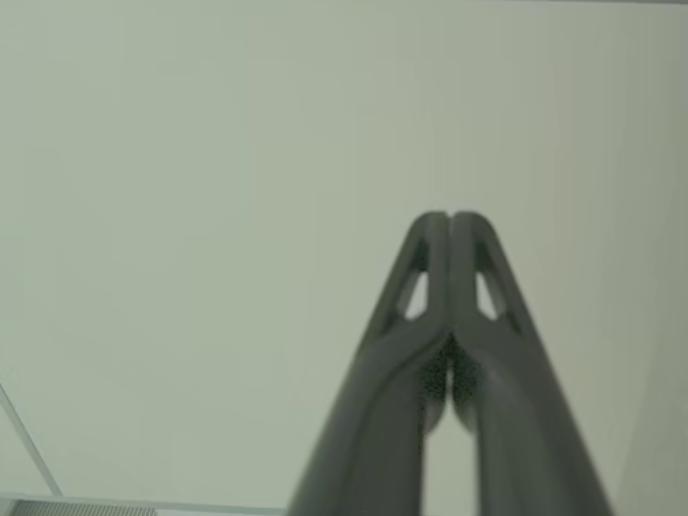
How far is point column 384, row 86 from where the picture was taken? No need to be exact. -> 726 mm
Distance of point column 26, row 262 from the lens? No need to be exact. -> 1019 mm
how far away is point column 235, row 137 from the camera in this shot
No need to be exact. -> 811 mm
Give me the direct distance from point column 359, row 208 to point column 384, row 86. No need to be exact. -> 176 mm
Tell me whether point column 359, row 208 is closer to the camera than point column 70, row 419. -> Yes
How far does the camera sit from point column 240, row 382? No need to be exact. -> 1123 mm
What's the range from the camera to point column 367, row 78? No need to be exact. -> 723 mm
